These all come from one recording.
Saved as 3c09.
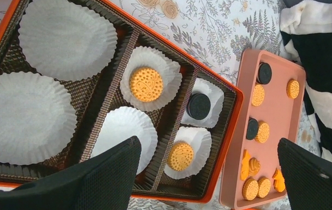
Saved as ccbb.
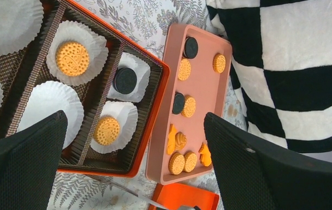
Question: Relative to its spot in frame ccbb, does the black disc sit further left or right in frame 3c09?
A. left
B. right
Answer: B

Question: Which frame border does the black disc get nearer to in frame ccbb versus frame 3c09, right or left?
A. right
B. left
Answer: B

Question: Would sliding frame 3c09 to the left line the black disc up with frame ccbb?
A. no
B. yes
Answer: B

